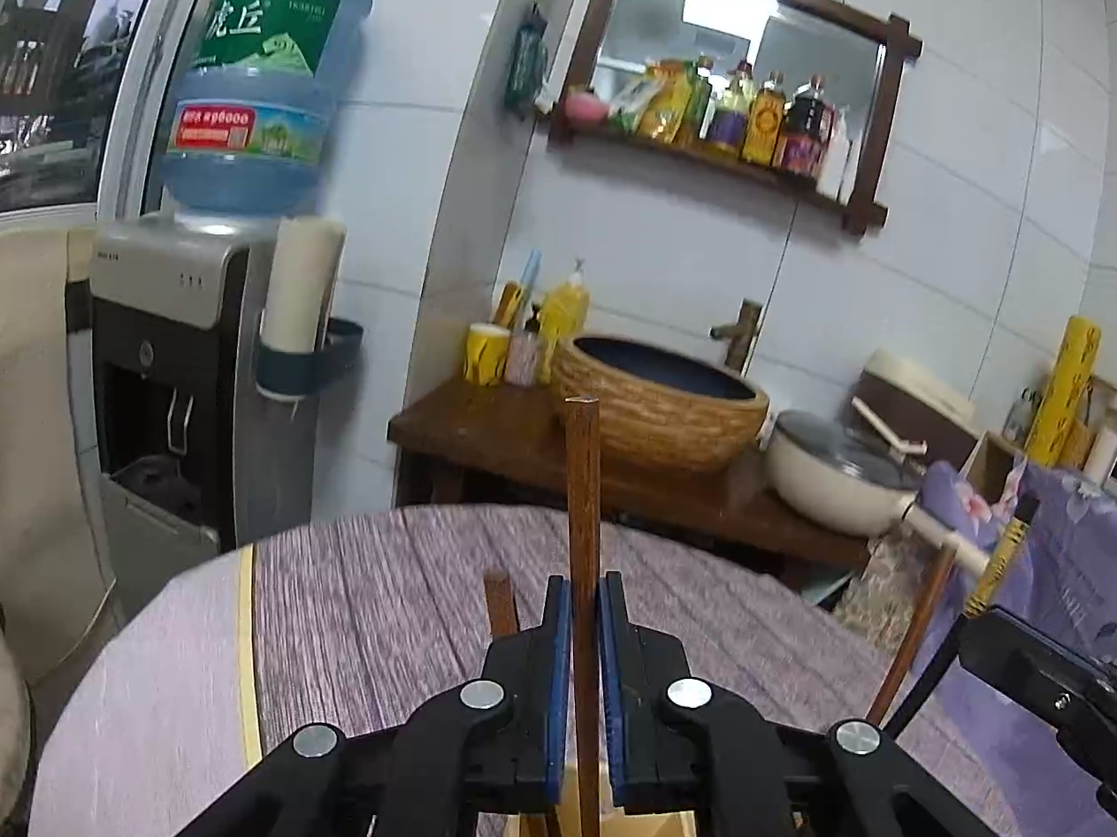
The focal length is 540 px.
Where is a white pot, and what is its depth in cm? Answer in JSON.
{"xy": [835, 497], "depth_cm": 74.8}
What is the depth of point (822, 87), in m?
0.84
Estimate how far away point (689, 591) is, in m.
0.56
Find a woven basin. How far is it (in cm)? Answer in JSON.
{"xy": [672, 409], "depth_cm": 76.0}
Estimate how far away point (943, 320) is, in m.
1.04
